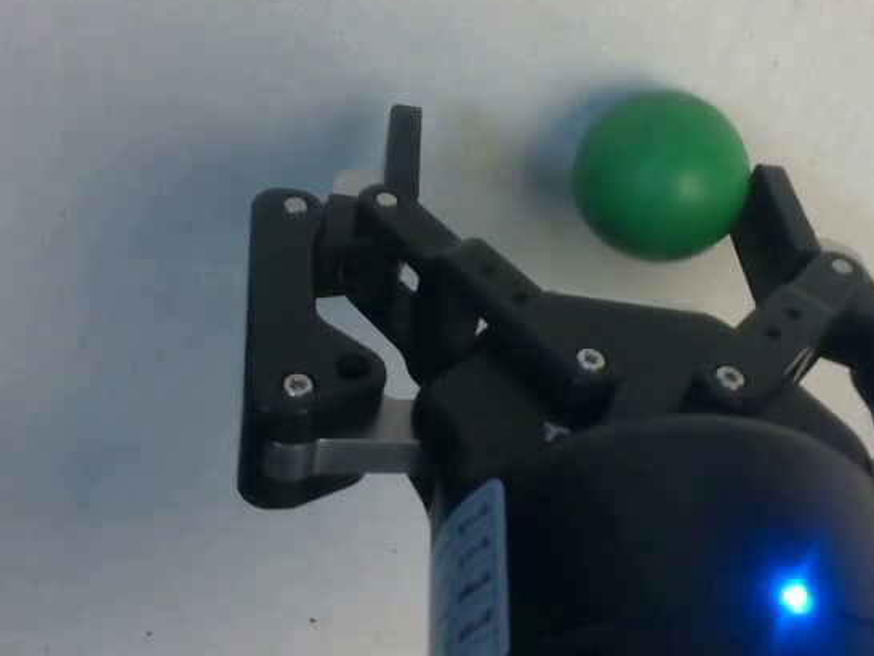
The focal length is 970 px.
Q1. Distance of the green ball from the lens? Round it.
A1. Around 9 in

